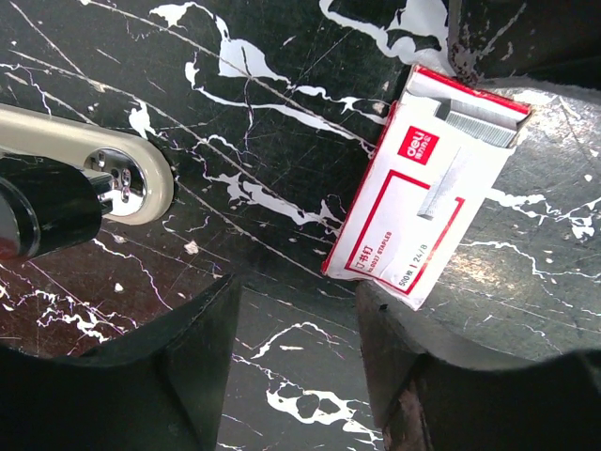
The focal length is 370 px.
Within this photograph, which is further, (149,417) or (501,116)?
(501,116)

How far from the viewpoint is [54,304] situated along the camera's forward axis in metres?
0.19

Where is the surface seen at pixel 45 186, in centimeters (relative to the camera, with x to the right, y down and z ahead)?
(-7.4, -1.2, 10.4)

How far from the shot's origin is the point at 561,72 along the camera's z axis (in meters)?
0.07

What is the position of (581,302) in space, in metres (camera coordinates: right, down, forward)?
(0.106, 0.028, 0.137)

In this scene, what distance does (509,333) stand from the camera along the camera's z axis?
14.8cm

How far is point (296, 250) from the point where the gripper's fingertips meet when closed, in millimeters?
11

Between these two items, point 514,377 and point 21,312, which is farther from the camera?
point 21,312

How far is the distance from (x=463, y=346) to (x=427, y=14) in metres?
0.10

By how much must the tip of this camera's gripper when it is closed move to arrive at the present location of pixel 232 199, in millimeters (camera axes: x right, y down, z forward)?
(-26, -31, 1)

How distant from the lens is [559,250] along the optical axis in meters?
0.13

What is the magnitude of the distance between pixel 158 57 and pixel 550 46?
0.405 ft

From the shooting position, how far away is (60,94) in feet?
0.48

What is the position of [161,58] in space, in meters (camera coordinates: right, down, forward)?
(-0.052, -0.063, 0.135)

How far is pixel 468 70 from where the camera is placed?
9.8 cm

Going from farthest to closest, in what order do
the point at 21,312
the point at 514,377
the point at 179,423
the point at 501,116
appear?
the point at 21,312 > the point at 501,116 > the point at 179,423 > the point at 514,377

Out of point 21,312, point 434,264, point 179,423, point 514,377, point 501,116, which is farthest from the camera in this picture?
point 21,312

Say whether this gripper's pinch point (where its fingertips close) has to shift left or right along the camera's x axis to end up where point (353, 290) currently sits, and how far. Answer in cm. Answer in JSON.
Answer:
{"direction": "right", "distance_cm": 2.4}

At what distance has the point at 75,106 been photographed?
0.486 ft

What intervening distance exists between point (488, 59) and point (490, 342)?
0.11 meters

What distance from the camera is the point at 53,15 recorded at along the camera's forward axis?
0.14 metres

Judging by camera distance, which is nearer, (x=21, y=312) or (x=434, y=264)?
(x=434, y=264)

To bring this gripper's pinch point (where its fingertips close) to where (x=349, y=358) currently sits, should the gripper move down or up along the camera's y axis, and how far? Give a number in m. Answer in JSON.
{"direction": "down", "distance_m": 0.040}

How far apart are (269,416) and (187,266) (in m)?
0.09

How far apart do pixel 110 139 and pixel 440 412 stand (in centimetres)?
14.4

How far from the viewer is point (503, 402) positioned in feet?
0.16

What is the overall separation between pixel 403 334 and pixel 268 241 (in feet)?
0.27
